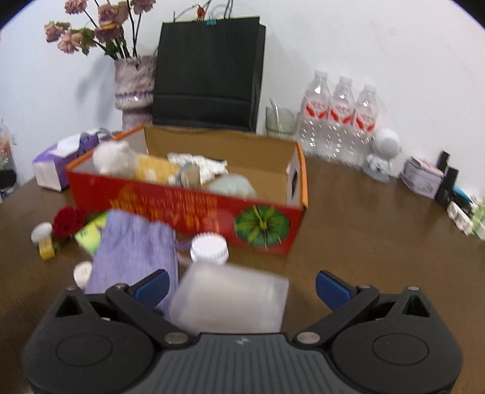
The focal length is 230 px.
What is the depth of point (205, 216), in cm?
24.5
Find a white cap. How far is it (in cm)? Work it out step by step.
Location: (209, 247)
Endpoints: (191, 246), (228, 250)
Apparent size = √((228 − 191)² + (250 − 246)²) = 37 px
Real size ≈ 3.9 cm
Depth = focal length × real size ÷ apparent size = 230 × 3.9 ÷ 37 = 24.2 cm
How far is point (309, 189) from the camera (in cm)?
40.6
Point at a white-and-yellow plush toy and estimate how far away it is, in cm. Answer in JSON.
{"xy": [127, 161], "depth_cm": 26.0}
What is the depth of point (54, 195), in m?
0.32
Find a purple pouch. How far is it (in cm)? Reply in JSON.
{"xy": [133, 251], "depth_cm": 21.6}
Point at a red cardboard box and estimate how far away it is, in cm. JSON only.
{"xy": [188, 209], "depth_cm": 24.3}
